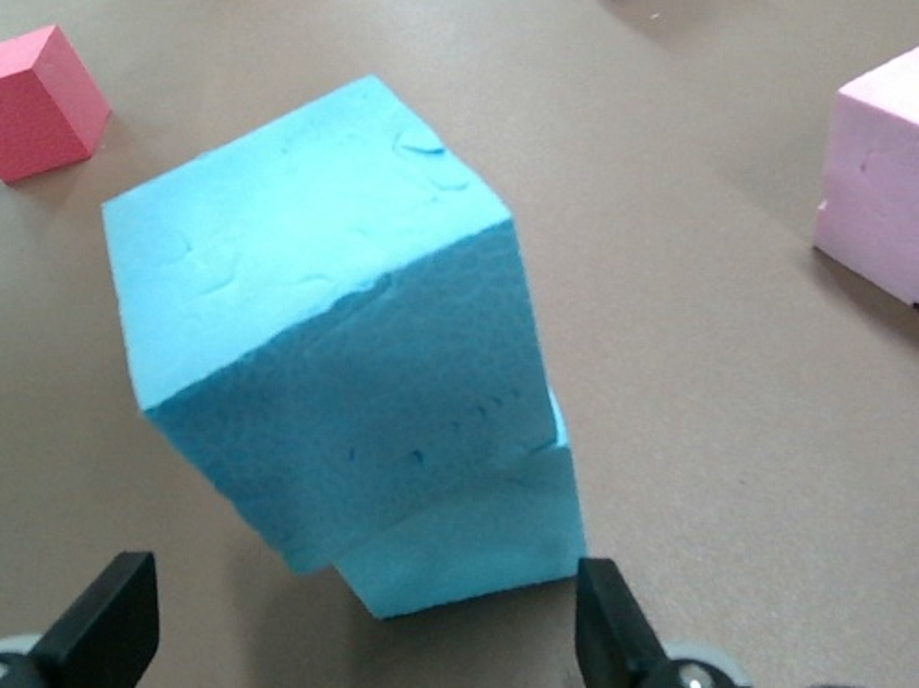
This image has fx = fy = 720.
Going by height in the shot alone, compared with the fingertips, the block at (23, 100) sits higher.
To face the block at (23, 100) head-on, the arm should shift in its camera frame up.
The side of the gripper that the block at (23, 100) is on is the left.
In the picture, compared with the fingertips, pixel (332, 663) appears lower.
